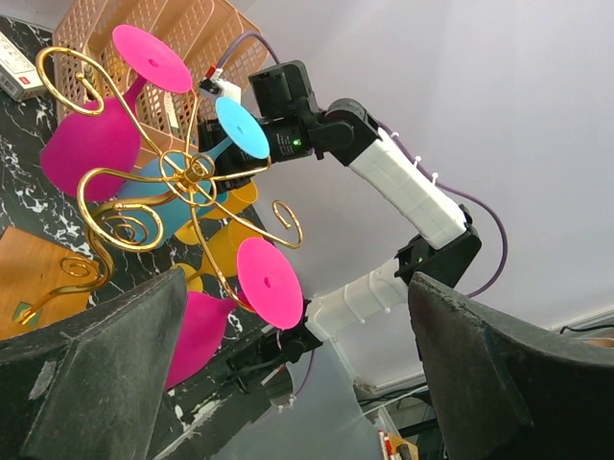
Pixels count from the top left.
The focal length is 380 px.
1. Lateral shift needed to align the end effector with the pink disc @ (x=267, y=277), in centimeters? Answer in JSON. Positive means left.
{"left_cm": 2.4}
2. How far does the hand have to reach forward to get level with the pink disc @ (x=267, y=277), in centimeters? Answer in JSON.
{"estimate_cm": 7.8}
